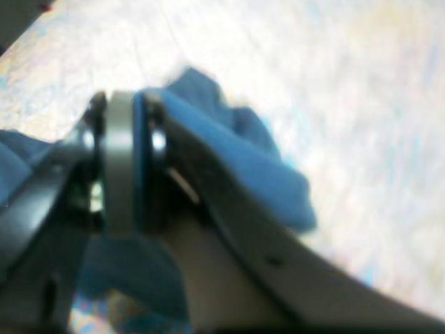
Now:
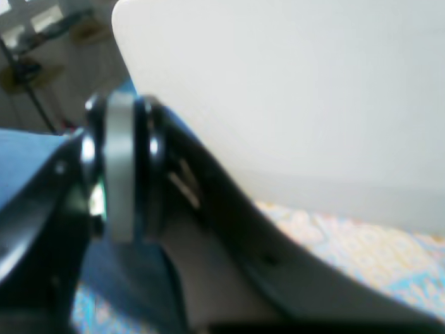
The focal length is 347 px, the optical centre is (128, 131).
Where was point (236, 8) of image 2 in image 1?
out of view
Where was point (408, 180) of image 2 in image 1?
out of view
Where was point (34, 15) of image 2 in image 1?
out of view
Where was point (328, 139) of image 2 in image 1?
out of view
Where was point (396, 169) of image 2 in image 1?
out of view
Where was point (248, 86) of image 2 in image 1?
out of view
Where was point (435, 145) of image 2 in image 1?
out of view
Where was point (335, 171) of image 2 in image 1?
out of view
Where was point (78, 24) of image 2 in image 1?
out of view
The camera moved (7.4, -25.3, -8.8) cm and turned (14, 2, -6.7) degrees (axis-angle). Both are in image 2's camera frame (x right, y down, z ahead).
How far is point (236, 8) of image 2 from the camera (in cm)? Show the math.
Same point in image 1: out of view, so can't triangulate
Depth by eye: about 35.3 cm
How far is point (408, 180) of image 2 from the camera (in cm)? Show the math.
Same point in image 1: out of view, so can't triangulate
Depth by eye: about 36.6 cm
